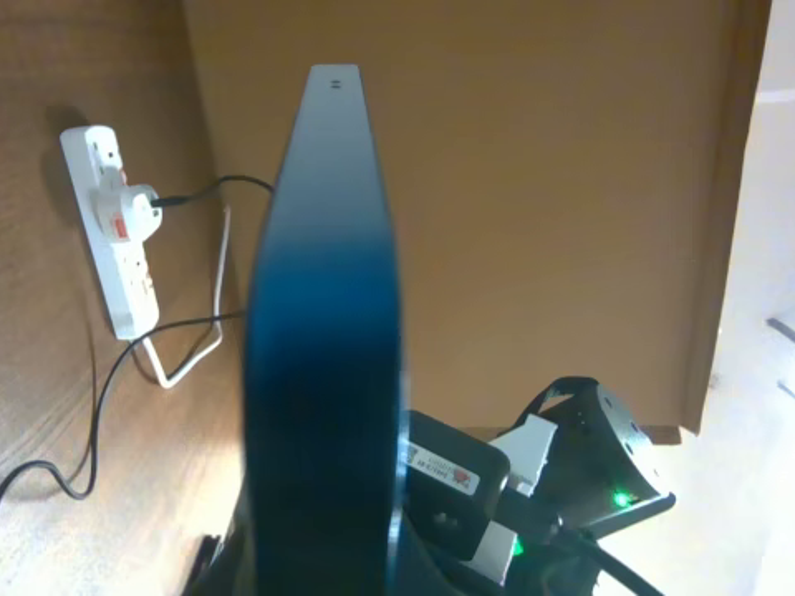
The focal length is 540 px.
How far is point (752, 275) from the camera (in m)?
2.46
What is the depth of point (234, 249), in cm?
93.2
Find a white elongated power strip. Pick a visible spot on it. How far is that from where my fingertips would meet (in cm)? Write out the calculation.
Where the fingertips would meet: pixel (333, 489), depth ≈ 9.5 cm
White elongated power strip: pixel (90, 141), depth ≈ 47.7 cm
Ahead = object depth - fingertip depth = 47.7 - 9.5 = 38.2 cm
Right of the fingertips ≈ -22.1 cm
Down from the fingertips ≈ -17.4 cm
Straight-line distance = sqrt(ahead^2 + right^2 + down^2) = sqrt(38.2^2 + (-22.1)^2 + (-17.4)^2) = 47.4 cm
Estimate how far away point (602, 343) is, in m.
0.91
